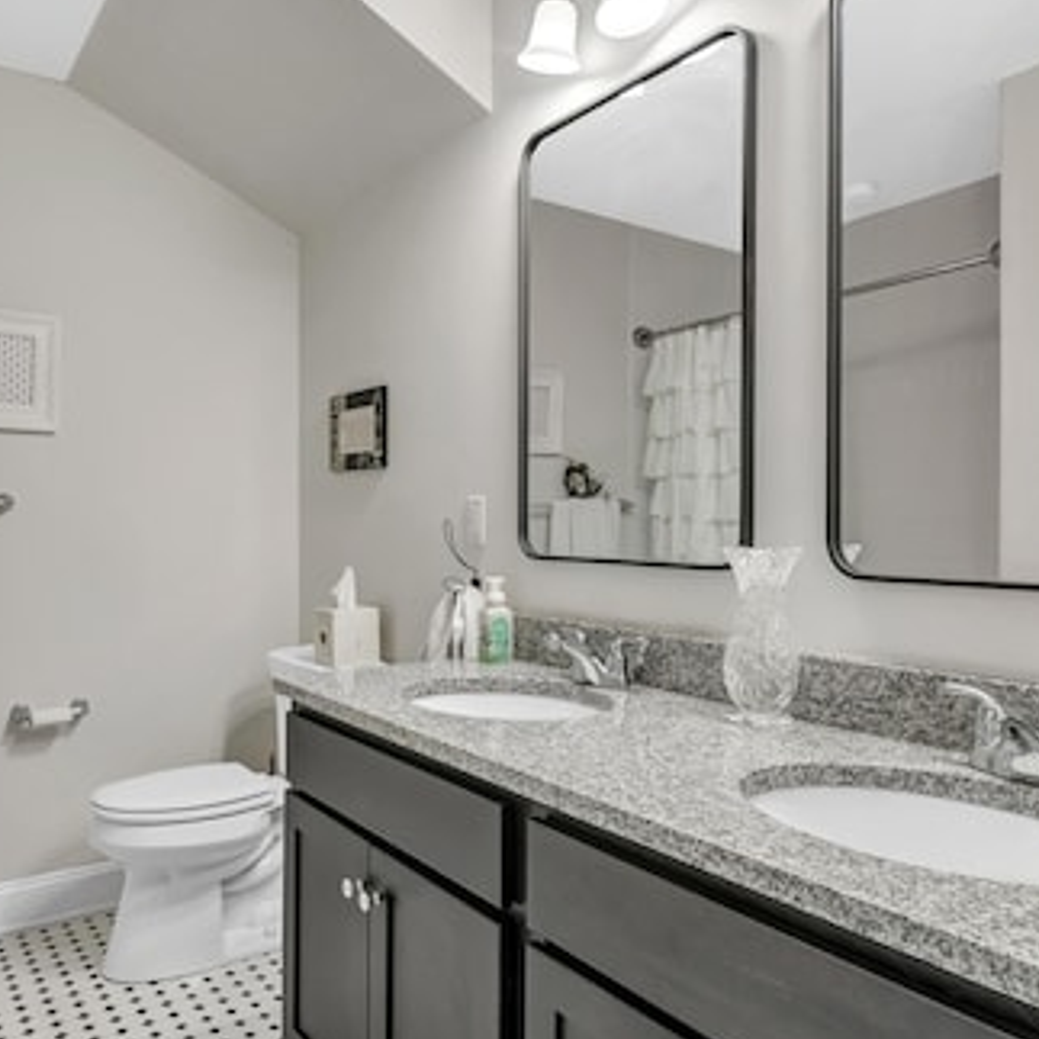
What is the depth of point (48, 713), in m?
2.652
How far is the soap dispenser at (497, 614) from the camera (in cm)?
204.7
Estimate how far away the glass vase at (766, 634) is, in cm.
141.9
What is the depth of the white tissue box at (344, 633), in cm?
248.4
